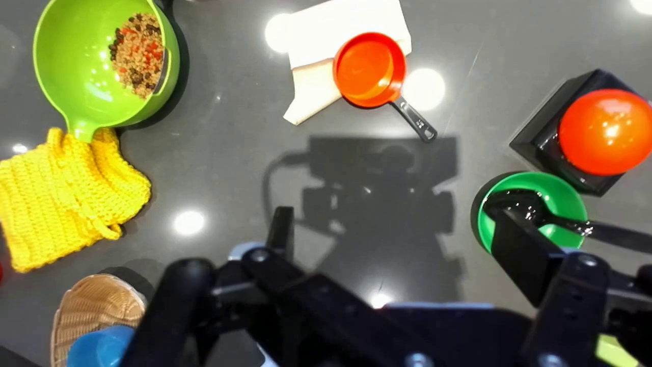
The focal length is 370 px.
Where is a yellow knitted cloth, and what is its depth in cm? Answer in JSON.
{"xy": [76, 193], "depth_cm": 54.4}
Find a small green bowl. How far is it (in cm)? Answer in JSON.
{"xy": [568, 197], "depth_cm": 46.1}
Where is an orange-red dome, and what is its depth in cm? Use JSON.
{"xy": [605, 132], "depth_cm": 38.5}
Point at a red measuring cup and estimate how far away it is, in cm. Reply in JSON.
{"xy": [369, 71], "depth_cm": 49.7}
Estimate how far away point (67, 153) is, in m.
0.540
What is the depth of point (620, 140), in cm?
38.2
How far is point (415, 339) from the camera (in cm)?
7.4
